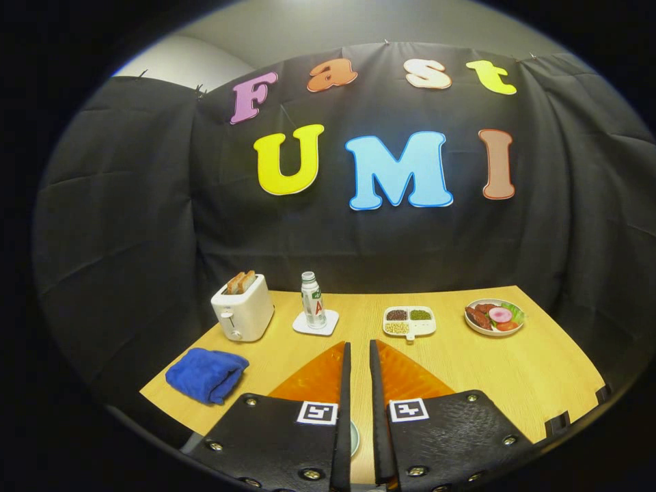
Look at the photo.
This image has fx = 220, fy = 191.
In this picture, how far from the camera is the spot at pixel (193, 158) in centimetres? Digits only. 64.2
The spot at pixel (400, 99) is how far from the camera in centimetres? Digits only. 45.0
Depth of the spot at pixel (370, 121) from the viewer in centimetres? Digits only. 49.2
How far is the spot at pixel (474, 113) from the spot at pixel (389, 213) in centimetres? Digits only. 42.1
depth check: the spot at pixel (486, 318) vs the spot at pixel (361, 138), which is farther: spot at pixel (361, 138)
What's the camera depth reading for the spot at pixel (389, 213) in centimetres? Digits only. 54.6
